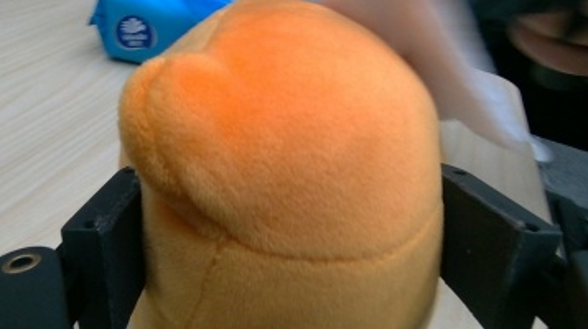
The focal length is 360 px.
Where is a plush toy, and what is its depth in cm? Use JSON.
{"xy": [279, 124], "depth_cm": 6.1}
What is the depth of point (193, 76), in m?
0.06
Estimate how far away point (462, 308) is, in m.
0.18
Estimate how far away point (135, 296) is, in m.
0.08
